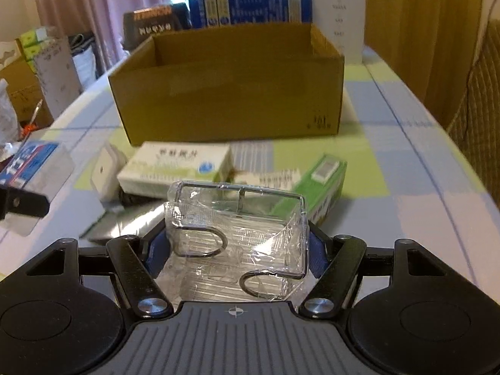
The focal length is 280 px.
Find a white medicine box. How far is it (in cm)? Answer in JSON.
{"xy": [175, 164], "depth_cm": 32.3}
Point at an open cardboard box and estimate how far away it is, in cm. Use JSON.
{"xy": [232, 98], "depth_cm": 39.9}
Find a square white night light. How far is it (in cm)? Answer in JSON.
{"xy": [105, 172], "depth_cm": 34.3}
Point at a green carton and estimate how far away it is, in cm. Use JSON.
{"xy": [316, 193], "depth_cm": 26.3}
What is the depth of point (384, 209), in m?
0.304
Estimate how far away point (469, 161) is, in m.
0.731
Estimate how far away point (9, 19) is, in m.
1.354
